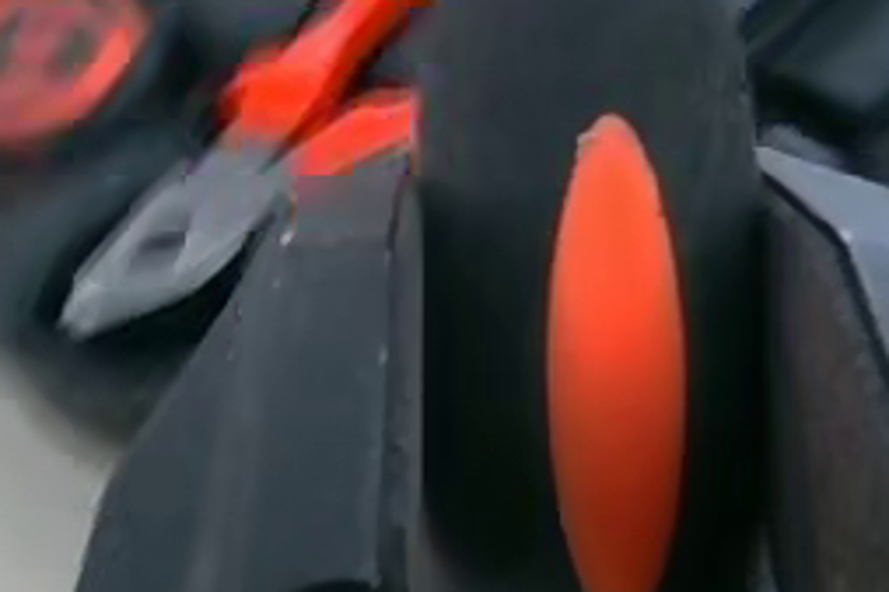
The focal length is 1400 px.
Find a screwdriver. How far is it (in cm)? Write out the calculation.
Location: (586, 120)
Edges: (427, 50), (738, 47)
Apparent size = sqrt((738 - 427)^2 + (50 - 47)^2) = 311 px
Real size ≈ 2.0 cm
Distance = focal length * real size / apparent size = 1400 * 2.0 / 311 = 9.0 cm
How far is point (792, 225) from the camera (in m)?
0.085
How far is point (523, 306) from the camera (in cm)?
8.4
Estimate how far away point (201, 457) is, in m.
0.067
